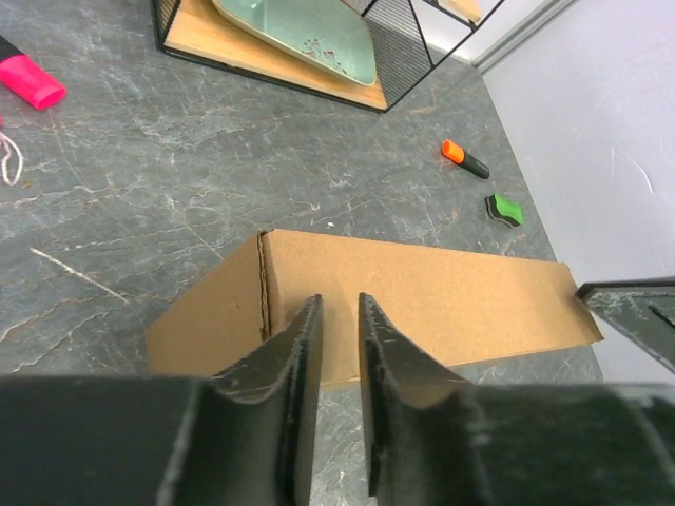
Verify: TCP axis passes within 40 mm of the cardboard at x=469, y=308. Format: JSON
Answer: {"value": false}
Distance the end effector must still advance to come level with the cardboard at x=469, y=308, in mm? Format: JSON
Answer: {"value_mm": 33}
